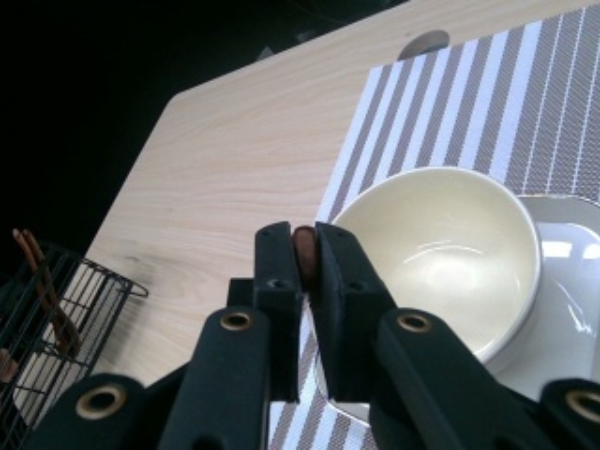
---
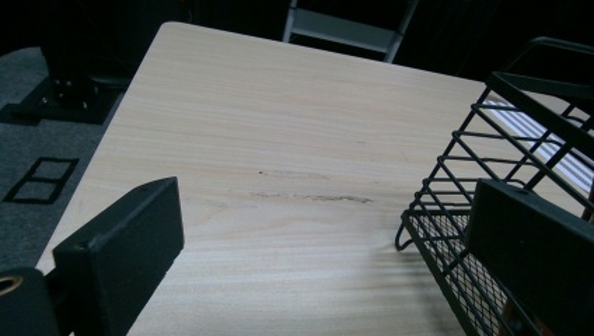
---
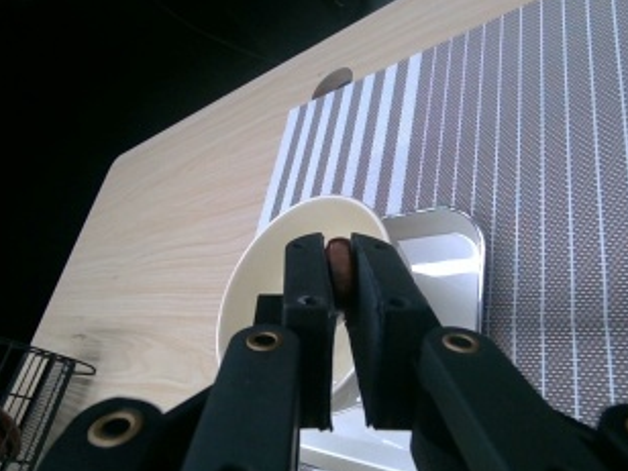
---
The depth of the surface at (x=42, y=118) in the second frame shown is 114.1 cm.
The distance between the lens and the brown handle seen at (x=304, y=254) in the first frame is 10.6 cm.
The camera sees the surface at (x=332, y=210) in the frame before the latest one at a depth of 22.9 cm.
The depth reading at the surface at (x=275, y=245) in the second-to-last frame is 19.4 cm.
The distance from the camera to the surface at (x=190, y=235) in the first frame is 49.4 cm.
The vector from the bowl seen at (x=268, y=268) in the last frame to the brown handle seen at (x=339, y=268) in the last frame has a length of 17.9 cm.
